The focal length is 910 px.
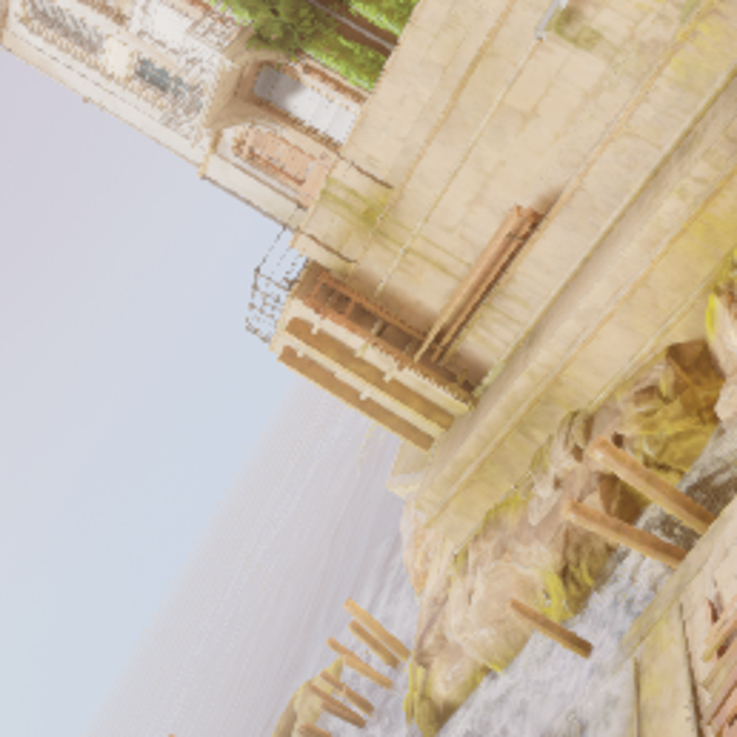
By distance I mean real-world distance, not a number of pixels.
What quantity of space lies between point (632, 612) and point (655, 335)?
5.15 meters

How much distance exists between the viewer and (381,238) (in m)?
20.9

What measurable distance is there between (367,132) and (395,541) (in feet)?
91.3

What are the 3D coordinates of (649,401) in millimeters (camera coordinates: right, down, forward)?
(5080, 428, 17494)

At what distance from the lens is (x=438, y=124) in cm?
1866

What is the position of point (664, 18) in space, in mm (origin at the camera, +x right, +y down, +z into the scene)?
(5380, -6353, 15941)

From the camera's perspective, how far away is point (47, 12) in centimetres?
2639

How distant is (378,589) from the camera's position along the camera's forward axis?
42.2m

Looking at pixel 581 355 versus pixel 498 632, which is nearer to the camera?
pixel 581 355

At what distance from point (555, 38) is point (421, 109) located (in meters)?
3.23

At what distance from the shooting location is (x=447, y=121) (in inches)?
732

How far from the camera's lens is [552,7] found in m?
16.1

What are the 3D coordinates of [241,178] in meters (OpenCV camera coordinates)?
(-3.93, -5.91, 27.49)

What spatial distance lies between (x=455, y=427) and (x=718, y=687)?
11.0 m

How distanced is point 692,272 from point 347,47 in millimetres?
11111

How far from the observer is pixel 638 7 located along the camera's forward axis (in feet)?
52.5

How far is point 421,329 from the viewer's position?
22.2 meters

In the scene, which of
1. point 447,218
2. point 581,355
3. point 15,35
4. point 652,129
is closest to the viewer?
point 652,129

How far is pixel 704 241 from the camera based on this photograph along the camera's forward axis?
16316 mm

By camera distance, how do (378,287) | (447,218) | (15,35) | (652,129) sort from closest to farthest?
1. (652,129)
2. (447,218)
3. (378,287)
4. (15,35)

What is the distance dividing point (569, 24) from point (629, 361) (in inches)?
258

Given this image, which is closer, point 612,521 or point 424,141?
point 612,521

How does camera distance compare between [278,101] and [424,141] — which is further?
[278,101]
